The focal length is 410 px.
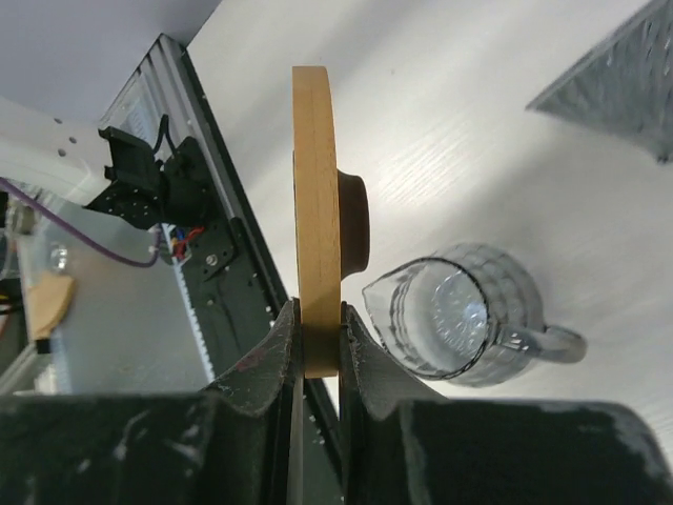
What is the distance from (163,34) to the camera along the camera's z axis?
0.648m

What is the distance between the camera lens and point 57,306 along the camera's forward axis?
28.51 inches

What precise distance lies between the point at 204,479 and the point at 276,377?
0.175ft

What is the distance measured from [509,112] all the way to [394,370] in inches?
12.20

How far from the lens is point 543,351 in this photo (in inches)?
9.30

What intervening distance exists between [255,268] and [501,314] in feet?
0.981

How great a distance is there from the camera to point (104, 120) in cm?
72.1

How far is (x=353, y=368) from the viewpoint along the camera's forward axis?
0.286 feet

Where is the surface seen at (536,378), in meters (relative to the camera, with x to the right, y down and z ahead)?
(0.148, 0.090, 0.303)

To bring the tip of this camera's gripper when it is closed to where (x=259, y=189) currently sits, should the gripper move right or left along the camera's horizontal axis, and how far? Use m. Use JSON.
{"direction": "left", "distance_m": 0.088}

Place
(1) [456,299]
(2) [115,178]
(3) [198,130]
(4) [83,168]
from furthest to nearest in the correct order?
(3) [198,130], (2) [115,178], (4) [83,168], (1) [456,299]

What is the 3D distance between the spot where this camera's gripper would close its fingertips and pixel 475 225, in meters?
0.229

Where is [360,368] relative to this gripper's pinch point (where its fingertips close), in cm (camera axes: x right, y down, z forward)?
(0.9, 0.4, -6.2)

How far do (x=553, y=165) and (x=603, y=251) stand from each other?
0.239 feet

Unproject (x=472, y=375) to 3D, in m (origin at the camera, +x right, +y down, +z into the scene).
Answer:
(0.098, 0.086, 0.296)

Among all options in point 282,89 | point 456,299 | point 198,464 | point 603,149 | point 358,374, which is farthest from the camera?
point 282,89

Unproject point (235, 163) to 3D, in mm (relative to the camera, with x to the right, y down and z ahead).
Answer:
(-127, -116, 518)

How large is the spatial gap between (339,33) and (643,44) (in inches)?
10.96

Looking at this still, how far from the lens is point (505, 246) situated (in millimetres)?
324

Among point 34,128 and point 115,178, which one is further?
point 115,178

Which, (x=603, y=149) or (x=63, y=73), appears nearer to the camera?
(x=603, y=149)

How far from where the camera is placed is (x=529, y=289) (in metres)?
0.303

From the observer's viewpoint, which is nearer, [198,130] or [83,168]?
[83,168]

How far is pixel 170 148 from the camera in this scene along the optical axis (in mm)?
576

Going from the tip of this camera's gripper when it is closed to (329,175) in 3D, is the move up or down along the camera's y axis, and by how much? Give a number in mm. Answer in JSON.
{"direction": "up", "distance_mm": 43}

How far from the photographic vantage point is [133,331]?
23.85 inches

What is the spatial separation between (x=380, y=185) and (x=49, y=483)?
1.248 ft
